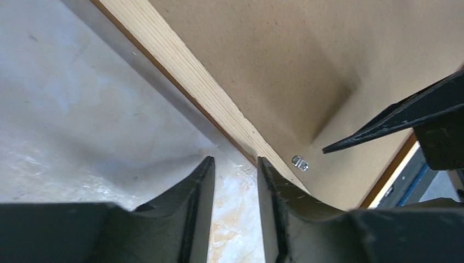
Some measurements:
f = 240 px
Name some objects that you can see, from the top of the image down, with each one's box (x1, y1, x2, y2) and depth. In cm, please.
1. brown wooden board: [94, 0, 464, 209], 16.1 cm
2. small silver screw: [292, 156, 309, 171], 19.1 cm

